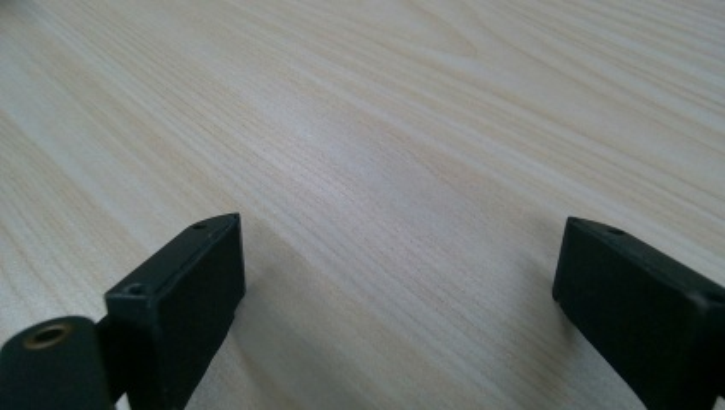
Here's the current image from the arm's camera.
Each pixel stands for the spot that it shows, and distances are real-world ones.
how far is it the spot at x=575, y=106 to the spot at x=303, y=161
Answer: 9.9 centimetres
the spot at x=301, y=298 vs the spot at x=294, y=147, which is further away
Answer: the spot at x=294, y=147
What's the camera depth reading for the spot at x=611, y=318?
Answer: 6.9 centimetres
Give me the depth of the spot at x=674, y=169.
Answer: 12.0 centimetres
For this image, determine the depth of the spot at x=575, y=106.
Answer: 13.3 centimetres
